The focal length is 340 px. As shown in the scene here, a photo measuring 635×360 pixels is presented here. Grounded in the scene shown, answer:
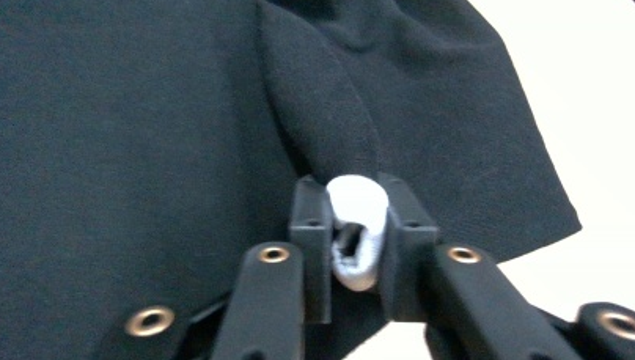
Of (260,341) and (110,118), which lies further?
(110,118)

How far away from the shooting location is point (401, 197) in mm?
93

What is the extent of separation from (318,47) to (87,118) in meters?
0.099

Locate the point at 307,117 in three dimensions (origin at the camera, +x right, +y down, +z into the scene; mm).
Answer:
(-4, -25, 135)

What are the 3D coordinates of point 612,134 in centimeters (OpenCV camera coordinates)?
(20.0, -3.1, 23.0)

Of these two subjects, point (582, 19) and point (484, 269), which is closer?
point (484, 269)

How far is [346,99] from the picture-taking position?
0.140 metres

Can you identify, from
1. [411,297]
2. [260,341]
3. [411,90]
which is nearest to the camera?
[260,341]

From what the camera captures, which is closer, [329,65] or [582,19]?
[329,65]

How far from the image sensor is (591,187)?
194 millimetres

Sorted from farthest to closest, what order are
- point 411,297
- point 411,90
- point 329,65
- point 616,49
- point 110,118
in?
point 616,49 → point 411,90 → point 329,65 → point 110,118 → point 411,297

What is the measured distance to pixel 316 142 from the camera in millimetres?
128

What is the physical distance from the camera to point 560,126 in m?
0.212

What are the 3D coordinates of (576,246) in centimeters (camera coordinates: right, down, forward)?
(12.8, 3.3, 16.8)

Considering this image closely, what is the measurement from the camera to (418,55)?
7.29 inches

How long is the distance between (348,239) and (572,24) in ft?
1.072

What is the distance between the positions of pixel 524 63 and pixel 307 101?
0.179m

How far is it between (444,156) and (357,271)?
10.0 cm

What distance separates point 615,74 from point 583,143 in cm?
11.5

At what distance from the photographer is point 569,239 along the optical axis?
0.554 feet

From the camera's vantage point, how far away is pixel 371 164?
4.80 inches

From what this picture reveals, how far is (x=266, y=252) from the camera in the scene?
0.075m

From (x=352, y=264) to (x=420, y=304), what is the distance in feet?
0.065
